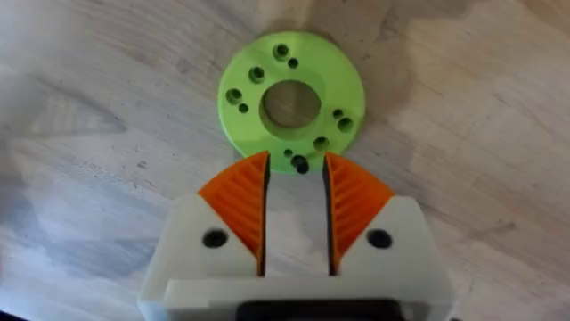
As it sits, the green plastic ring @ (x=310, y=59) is 0.021 metres tall.
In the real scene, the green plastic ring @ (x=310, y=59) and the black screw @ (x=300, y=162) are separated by 0.065 metres, point to point.
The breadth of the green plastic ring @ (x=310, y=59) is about 0.088 metres.
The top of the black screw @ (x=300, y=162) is 0.024 metres above the work surface.
